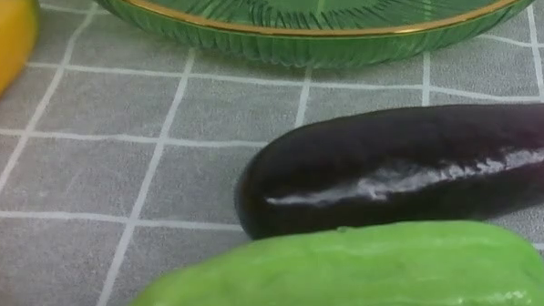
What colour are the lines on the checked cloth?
The lines on the cloth are white.
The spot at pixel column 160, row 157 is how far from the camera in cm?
30.5 centimeters
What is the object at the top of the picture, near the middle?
It is a green ribbed glass dish with a gold rim.
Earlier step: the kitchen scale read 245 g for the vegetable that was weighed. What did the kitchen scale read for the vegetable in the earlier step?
245 g
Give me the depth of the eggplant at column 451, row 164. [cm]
24.9 centimeters
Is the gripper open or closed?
The gripper can't be seen in this photo, so I can't tell.
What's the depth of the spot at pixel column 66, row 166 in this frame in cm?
30.4 centimeters
